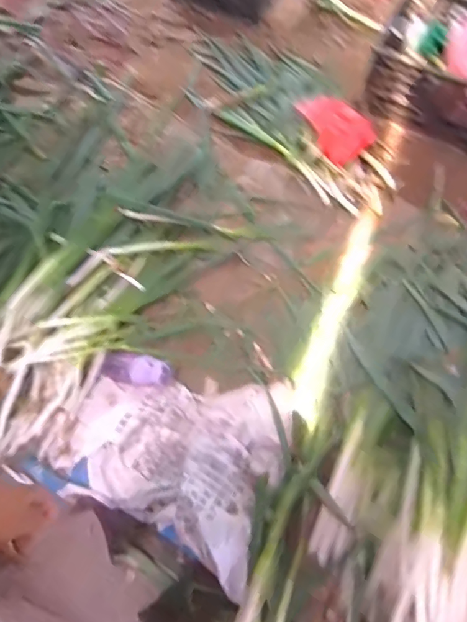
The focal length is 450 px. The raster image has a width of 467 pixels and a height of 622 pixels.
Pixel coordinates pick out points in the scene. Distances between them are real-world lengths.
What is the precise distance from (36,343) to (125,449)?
38.4 centimetres

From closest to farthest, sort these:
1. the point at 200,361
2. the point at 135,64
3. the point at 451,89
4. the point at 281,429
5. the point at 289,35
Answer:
the point at 281,429, the point at 200,361, the point at 451,89, the point at 135,64, the point at 289,35

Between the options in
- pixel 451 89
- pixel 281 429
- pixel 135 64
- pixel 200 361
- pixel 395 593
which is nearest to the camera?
pixel 395 593

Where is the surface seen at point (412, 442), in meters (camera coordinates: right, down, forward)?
(0.423, 0.312, 1.075)

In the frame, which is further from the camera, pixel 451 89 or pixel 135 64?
pixel 135 64

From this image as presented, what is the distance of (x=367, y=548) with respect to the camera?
1.057 m

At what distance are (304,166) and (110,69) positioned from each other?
2.778 feet

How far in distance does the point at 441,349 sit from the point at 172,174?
3.426 ft

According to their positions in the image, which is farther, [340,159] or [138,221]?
[340,159]

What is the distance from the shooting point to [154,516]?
3.704 feet

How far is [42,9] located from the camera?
1928 millimetres

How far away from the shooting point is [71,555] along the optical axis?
2.231 feet

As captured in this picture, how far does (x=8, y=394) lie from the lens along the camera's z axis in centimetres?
117.4

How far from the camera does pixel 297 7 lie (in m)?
2.053

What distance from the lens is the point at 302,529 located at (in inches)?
43.19

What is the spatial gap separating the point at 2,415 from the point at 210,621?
720mm

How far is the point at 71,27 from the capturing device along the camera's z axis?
1.941m

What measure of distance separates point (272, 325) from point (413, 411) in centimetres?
46.9

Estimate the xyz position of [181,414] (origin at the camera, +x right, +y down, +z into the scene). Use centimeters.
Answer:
(-14.5, 28.6, 125.6)

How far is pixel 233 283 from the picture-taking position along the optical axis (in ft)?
4.664

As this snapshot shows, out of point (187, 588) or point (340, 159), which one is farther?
point (340, 159)

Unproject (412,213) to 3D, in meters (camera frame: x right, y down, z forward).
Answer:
(0.583, -0.316, 1.480)

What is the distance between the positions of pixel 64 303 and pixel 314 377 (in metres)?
0.741
